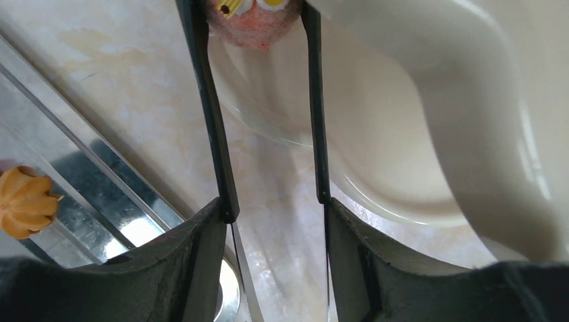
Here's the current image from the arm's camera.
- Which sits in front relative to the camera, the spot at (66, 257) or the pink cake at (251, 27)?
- Looks like the pink cake at (251, 27).
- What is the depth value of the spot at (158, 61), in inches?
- Close to 6.9 inches.
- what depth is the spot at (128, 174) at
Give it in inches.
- About 7.0 inches from the camera.
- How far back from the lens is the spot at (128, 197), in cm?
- 18.1 centimetres from the camera.
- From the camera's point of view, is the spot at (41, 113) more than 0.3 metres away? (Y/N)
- N
